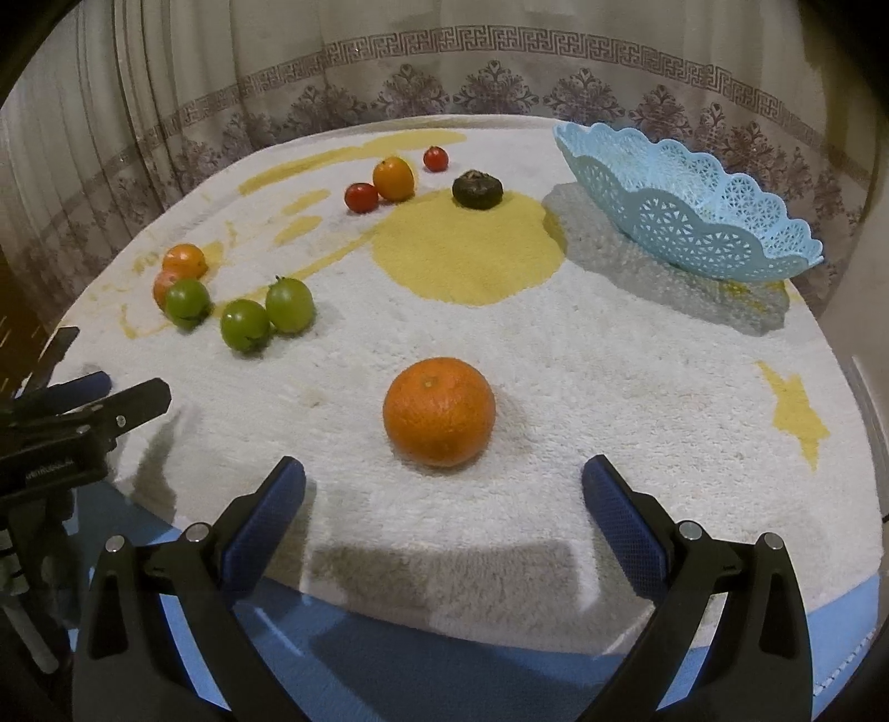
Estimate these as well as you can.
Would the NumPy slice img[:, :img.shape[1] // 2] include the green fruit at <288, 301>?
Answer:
yes
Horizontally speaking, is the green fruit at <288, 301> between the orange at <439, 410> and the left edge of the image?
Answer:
yes
